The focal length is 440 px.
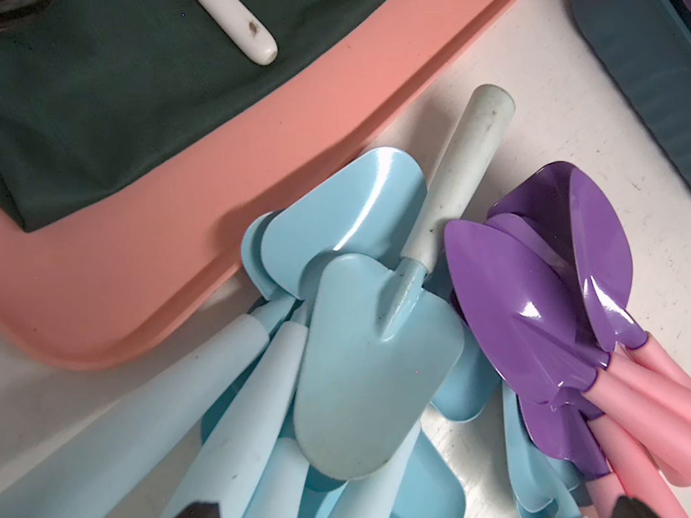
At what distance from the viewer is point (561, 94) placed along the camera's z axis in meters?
0.294

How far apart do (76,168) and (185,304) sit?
0.066 m

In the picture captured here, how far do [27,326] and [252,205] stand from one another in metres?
0.097

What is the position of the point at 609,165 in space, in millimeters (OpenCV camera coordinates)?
(190, -63, 294)

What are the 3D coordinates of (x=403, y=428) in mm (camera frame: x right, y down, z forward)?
(25, 67, 183)

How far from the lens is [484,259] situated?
0.698ft

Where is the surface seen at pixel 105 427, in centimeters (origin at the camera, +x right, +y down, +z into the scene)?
(-7.5, 5.1, 15.5)

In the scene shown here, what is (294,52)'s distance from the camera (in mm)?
239

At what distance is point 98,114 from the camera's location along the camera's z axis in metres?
0.212

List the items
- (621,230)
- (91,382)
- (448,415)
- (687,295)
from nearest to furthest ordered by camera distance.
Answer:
(91,382)
(448,415)
(621,230)
(687,295)

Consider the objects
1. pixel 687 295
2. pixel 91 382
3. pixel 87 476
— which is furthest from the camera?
pixel 687 295

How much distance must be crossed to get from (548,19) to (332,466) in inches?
12.27

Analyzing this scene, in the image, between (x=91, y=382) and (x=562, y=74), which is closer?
(x=91, y=382)

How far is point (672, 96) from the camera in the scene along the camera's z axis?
10.50 inches

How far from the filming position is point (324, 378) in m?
0.187

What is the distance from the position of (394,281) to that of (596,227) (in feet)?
0.406

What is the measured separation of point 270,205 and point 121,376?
9.4cm

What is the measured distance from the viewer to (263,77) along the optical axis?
233 mm

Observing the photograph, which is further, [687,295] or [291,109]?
[687,295]

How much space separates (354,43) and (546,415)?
8.88 inches

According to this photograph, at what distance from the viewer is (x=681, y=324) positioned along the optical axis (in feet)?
0.933

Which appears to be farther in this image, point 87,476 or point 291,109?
point 291,109

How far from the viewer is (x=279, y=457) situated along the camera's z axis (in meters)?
0.173
